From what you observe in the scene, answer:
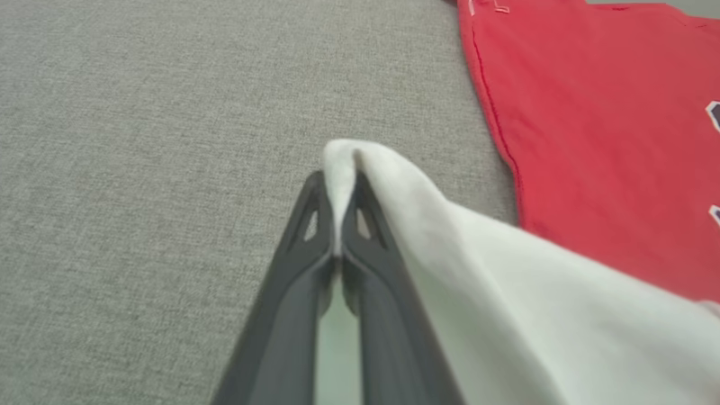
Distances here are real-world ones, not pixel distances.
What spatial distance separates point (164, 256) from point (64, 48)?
0.16 meters

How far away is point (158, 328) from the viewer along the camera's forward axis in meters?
0.14

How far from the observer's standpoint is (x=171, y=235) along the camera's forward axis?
0.507ft

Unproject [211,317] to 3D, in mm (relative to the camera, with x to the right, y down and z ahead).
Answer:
(-48, 36, 140)

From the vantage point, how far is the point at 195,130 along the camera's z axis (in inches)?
7.36

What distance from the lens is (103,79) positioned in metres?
0.20

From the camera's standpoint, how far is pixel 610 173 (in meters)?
0.20

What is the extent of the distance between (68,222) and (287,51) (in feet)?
0.46

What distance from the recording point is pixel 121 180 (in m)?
0.17

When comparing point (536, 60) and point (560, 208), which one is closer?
point (560, 208)

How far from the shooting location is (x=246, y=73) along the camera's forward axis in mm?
217

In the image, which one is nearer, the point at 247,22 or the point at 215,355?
the point at 215,355

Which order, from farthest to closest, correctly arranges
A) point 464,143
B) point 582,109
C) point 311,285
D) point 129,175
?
point 582,109 → point 464,143 → point 129,175 → point 311,285

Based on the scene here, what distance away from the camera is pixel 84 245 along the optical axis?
14.8 cm

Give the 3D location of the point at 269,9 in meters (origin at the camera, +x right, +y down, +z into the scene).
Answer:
(-0.058, -0.125, 0.268)

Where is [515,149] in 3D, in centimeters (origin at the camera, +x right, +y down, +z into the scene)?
(6.7, -2.3, 19.6)

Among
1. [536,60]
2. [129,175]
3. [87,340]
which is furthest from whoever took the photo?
[536,60]

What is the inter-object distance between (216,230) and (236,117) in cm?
6.2

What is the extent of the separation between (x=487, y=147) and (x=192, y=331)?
0.471ft

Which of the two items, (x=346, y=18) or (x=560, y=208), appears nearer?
(x=560, y=208)

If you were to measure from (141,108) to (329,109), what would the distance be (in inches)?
3.48

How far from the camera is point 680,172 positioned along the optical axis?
0.21 metres

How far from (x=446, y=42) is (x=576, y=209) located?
131mm
